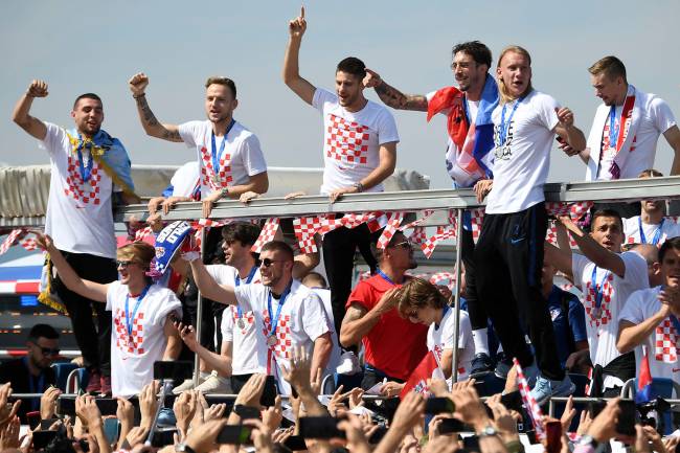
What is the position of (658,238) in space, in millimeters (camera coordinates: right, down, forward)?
(2332, 84, 20406)

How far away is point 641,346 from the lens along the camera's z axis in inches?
674

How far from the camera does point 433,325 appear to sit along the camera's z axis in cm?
1842

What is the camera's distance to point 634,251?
1837 cm

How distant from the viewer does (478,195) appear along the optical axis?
57.8 feet

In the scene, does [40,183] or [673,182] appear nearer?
[673,182]

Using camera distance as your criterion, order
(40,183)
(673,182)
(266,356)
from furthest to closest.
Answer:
(40,183), (266,356), (673,182)

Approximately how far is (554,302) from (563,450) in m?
7.42

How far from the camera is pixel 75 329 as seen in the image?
70.6ft

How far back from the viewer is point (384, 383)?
60.8 ft

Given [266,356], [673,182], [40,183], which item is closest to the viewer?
[673,182]

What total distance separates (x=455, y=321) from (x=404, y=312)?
532 mm

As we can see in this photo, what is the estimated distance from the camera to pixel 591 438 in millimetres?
10883

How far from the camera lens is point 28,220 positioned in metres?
24.5

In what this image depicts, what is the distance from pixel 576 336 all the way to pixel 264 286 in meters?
2.19

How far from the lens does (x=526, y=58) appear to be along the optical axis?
17.2 meters

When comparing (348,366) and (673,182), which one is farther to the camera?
(348,366)

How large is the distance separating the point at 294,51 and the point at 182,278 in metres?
2.13

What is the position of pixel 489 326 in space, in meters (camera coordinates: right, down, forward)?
(1.01, 0.68, 18.94)

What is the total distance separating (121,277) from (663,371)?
4902 millimetres

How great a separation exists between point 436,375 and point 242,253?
306 cm

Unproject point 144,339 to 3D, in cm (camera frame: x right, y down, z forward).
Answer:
(-140, 81, 1998)

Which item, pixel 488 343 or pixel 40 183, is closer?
pixel 488 343
